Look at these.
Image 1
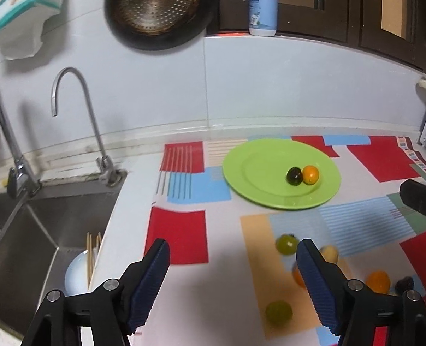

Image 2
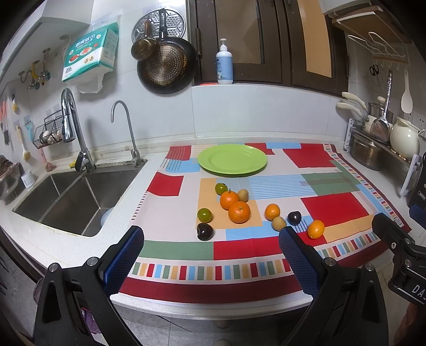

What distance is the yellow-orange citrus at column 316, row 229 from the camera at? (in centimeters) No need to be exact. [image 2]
23 cm
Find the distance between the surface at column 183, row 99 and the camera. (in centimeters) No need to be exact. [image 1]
44 cm
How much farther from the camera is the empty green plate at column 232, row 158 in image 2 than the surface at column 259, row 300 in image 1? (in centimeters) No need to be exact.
32 cm
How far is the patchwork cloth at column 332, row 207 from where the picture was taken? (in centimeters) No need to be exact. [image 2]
30 cm
